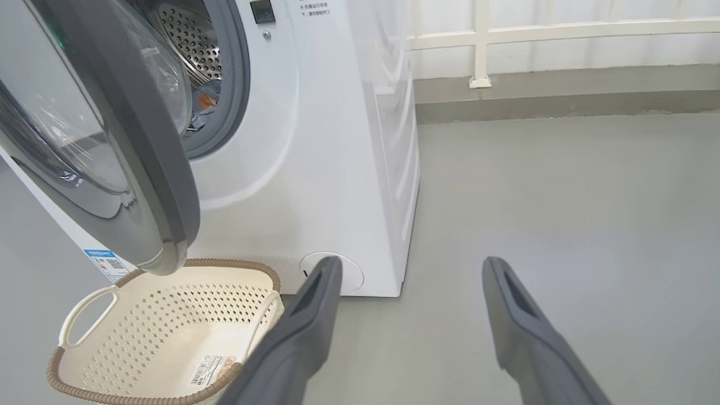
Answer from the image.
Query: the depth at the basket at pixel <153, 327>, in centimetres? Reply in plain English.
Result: 61.0 centimetres.
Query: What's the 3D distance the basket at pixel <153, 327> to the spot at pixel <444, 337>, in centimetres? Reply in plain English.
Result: About 46.4 centimetres apart.
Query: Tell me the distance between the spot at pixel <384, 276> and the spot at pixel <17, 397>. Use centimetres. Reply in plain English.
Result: That's roughly 62.9 centimetres.
